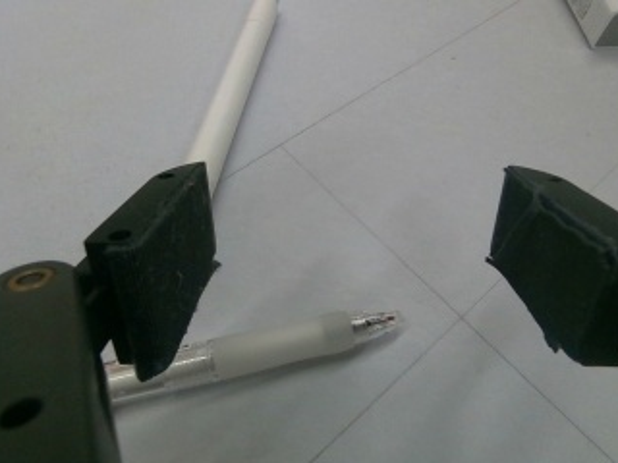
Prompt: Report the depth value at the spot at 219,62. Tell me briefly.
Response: 0.193 m or so.

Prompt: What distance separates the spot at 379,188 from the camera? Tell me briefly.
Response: The spot at 379,188 sits about 0.154 m away.

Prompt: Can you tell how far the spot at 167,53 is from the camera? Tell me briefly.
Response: Close to 0.198 m.

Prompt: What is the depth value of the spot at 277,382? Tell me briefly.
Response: Its depth is about 0.119 m.

